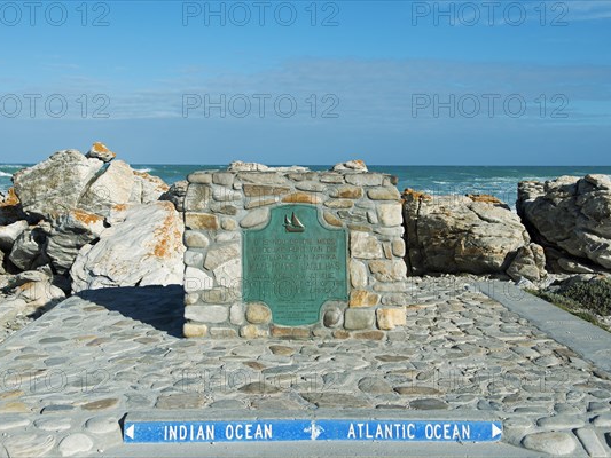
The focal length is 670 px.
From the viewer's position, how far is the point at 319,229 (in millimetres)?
6753

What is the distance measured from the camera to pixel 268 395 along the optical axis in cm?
513

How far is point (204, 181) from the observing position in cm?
666

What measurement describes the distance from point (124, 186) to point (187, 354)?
871 centimetres

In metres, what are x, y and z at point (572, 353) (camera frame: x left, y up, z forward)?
(-2.55, -1.19, 6.48)

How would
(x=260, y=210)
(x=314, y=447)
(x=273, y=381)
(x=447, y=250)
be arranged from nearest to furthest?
(x=314, y=447) → (x=273, y=381) → (x=260, y=210) → (x=447, y=250)

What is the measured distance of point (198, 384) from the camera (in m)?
5.40

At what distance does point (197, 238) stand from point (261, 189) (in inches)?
31.9

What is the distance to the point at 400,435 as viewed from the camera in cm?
457

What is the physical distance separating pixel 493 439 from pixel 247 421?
5.44 feet

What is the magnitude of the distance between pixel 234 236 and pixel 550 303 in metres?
4.53

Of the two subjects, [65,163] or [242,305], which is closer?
[242,305]

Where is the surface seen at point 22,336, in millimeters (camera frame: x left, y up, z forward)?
(2906, -1100, 6876)

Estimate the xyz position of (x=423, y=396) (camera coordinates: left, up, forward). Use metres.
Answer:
(-0.89, -1.27, 5.12)

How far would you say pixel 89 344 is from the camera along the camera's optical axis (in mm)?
6642

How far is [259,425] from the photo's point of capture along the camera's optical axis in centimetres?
455

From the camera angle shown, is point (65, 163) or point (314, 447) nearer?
point (314, 447)

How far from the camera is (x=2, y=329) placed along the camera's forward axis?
973cm

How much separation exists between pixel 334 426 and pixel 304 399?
1.77 ft

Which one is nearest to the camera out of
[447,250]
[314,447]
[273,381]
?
[314,447]

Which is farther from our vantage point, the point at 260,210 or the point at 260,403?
the point at 260,210

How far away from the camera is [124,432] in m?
4.49

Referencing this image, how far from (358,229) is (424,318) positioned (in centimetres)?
175
